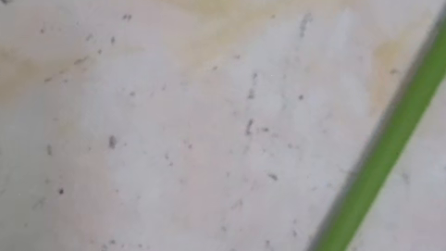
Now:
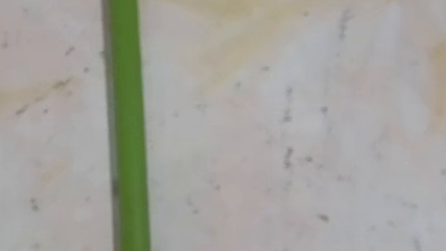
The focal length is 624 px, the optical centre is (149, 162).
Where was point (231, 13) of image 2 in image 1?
[215, 13]
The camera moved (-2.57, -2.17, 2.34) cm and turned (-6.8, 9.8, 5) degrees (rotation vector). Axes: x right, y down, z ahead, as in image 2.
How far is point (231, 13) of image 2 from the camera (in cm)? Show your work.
Same point in image 1: (215, 13)
Lens distortion: small, but non-square pixels can throw off triangulation
Depth by eye ≈ 10.5 cm
